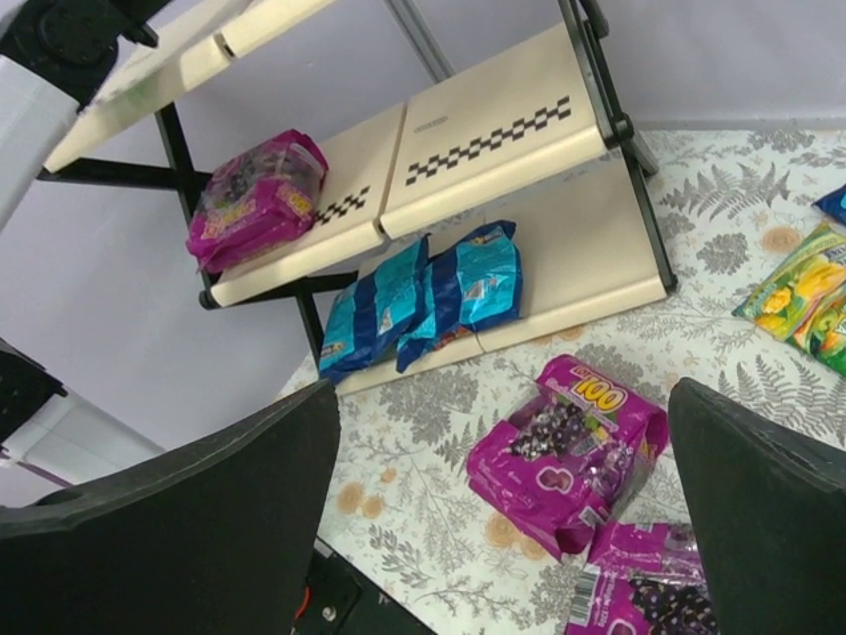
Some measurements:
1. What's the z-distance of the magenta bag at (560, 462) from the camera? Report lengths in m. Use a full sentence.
Along the camera's viewing axis, the magenta bag at (560, 462) is 0.521 meters out.
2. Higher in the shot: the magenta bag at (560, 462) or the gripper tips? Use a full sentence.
The gripper tips are higher in the shot.
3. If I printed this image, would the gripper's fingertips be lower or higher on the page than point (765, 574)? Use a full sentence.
The gripper's fingertips are higher in the image.
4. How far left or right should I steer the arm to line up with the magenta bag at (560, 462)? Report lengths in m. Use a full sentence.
The off-center distance of the magenta bag at (560, 462) from the gripper centerline is 0.050 meters right.
